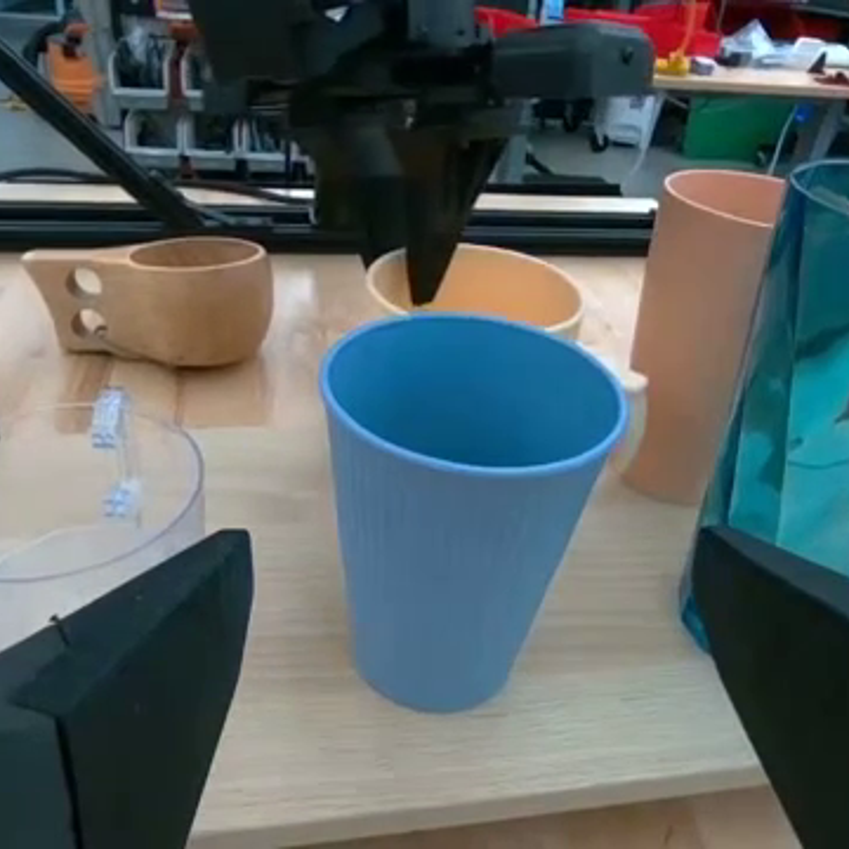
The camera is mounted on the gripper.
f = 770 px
Looking through the camera, the tan mug at (170, 303) is about 45.7 cm away.
From the lens, the blue cup at (475, 409) is about 24.8 cm away.
Between the blue cup at (475, 409) and the tan mug at (170, 303), the distance is 27.3 cm.
End to end, the tan mug at (170, 303) spans about 14.4 cm.
